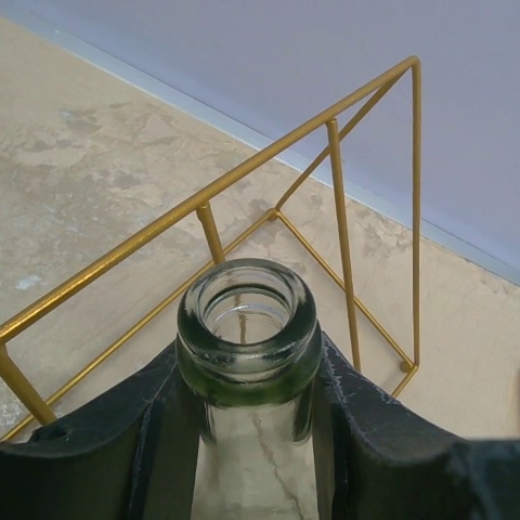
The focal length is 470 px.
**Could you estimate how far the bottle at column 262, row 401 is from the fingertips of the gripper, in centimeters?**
4.6 centimeters

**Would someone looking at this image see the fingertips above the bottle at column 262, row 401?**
yes

